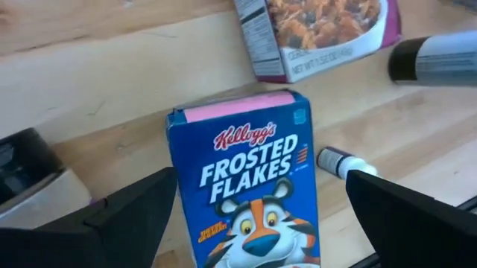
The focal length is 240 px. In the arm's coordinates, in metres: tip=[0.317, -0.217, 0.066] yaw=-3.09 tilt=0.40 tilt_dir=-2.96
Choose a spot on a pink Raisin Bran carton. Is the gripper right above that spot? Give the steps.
Pink Raisin Bran carton: pixel (307, 36)
Spot straight below the gripper: (250, 167)
Gap right in the image ~ 0.029 m
Gap up in the image ~ 0.063 m
Image right, in the arm's axes = (cos(yaw), sin(yaw)) = (cos(-3.09), sin(-3.09)) = (-0.999, -0.052)
Image up, in the arm's axes = (-sin(yaw), cos(yaw)) = (0.052, -0.999)
Move = gap right * image right + gap up * image up = 0.029 * (-0.999, -0.052) + 0.063 * (0.052, -0.999) = (-0.026, -0.064) m
Goal = tip + move = (0.317, -0.217) + (-0.026, -0.064) = (0.291, -0.281) m
Length of the move = sqrt((-0.026)**2 + (-0.064)**2) = 0.069 m
Lined up (within 0.02 m)? 0.069 >= 0.02, so no
